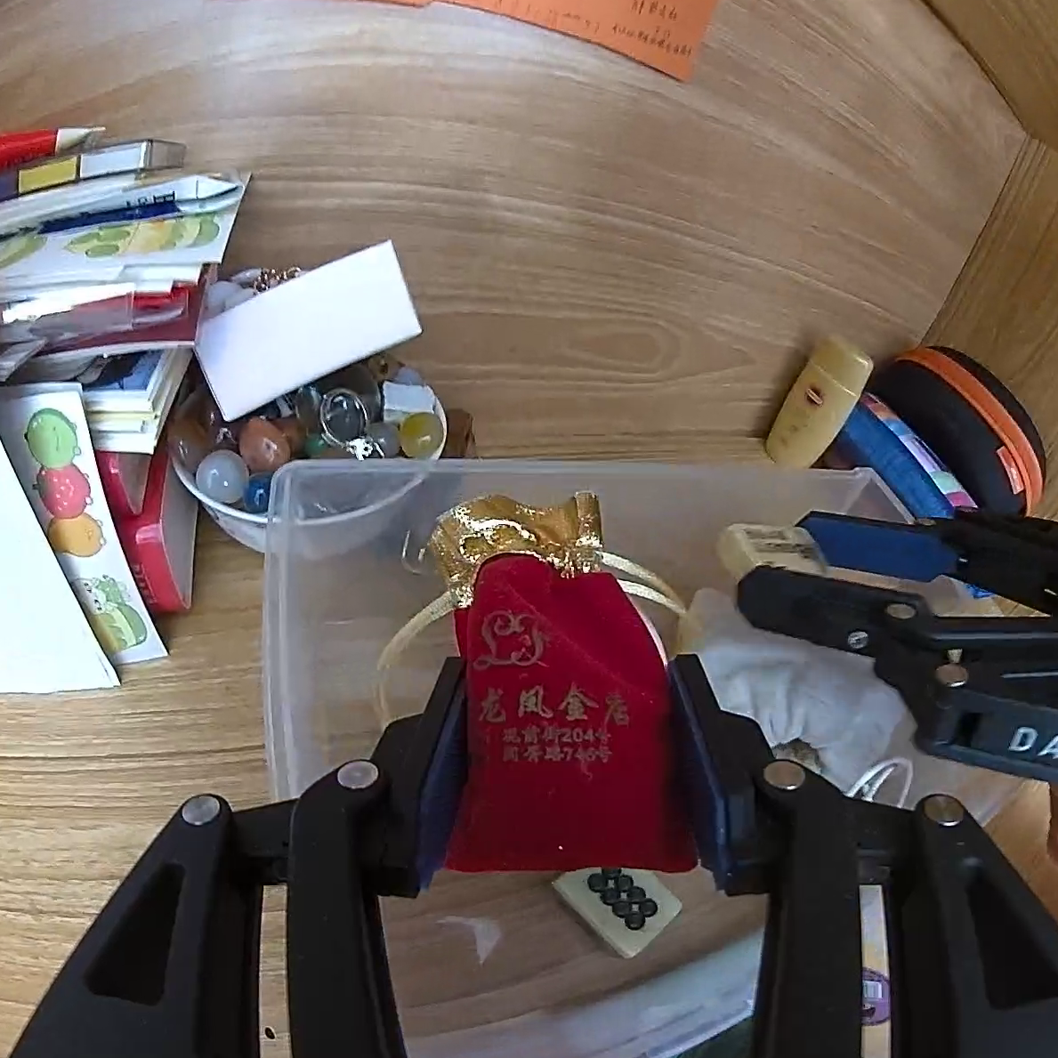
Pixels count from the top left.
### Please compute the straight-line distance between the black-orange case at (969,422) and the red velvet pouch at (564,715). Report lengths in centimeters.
36.9 cm

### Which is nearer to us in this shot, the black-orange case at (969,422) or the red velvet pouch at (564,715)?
the red velvet pouch

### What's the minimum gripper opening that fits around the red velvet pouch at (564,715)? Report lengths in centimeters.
3.7 cm

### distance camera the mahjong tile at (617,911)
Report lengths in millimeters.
129 mm

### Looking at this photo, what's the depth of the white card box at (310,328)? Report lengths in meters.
0.146 m

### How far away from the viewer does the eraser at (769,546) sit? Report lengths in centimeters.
16.4 cm

